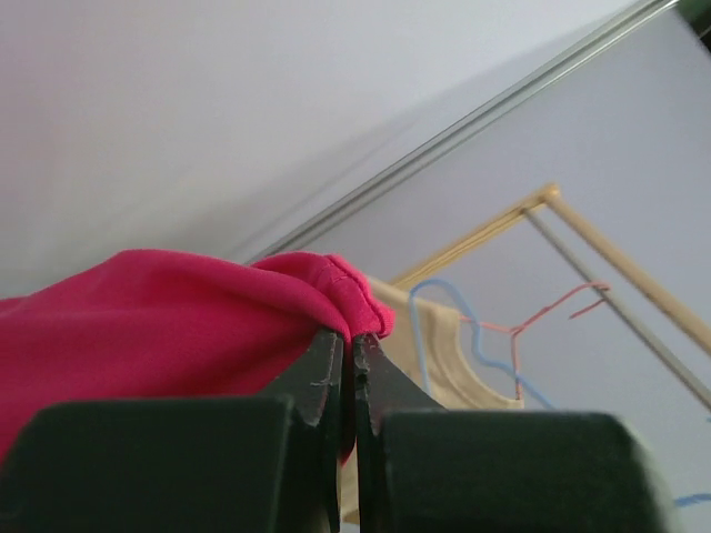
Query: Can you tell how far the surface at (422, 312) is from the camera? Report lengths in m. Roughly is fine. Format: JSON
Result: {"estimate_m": 0.44}
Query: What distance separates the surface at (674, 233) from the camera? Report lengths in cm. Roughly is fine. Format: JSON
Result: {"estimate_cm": 68}
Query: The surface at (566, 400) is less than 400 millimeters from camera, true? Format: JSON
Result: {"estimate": false}
